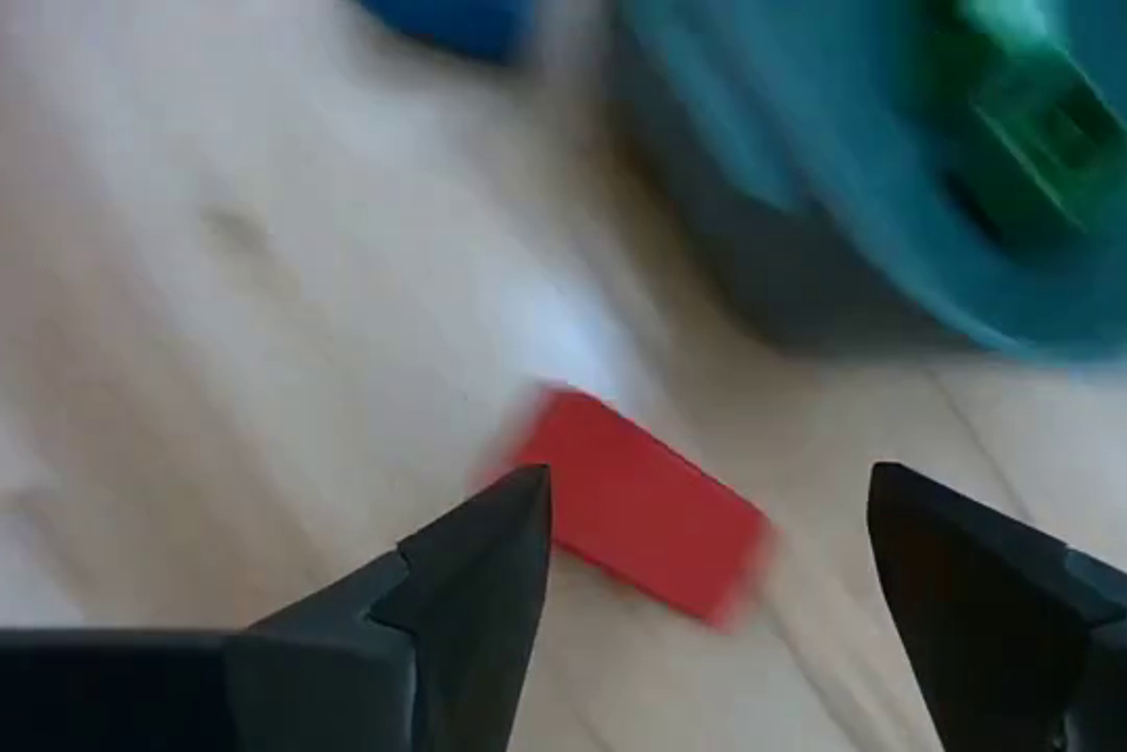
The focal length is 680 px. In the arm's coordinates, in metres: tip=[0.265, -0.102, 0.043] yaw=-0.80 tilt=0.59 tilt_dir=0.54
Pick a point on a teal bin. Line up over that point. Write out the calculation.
Teal bin: at (948, 189)
Spot straight below the gripper: (667, 499)
Error right in the image ≈ 0.075 m
Error up in the image ≈ 0.080 m
Image right, in the arm's axes = (cos(yaw), sin(yaw)) = (cos(-0.80), sin(-0.80)) = (0.697, -0.717)
Image up, in the arm's axes = (-sin(yaw), cos(yaw)) = (0.717, 0.697)
Move = error right * image right + error up * image up = 0.075 * (0.697, -0.717) + 0.080 * (0.717, 0.697) = (0.110, 0.002) m
New position = tip + move = (0.265, -0.102) + (0.110, 0.002) = (0.375, -0.100) m
Length of the move = sqrt(0.110^2 + 0.002^2) = 0.110 m
Already lined up (within 0.02 m)? 0.110 >= 0.02, so no
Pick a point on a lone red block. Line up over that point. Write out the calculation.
Lone red block: at (635, 508)
Spot straight below the gripper: (667, 499)
Error right in the image ≈ -0.008 m
Error up in the image ≈ -0.002 m
Image right, in the arm's axes = (cos(yaw), sin(yaw)) = (cos(-0.80), sin(-0.80)) = (0.697, -0.717)
Image up, in the arm's axes = (-sin(yaw), cos(yaw)) = (0.717, 0.697)
Move = error right * image right + error up * image up = -0.008 * (0.697, -0.717) + (-0.002) * (0.717, 0.697) = (-0.007, 0.004) m
New position = tip + move = (0.265, -0.102) + (-0.007, 0.004) = (0.258, -0.098) m
Length of the move = sqrt((-0.007)^2 + 0.004^2) = 0.008 m
Already lined up (within 0.02 m)? 0.008 < 0.02, so yes
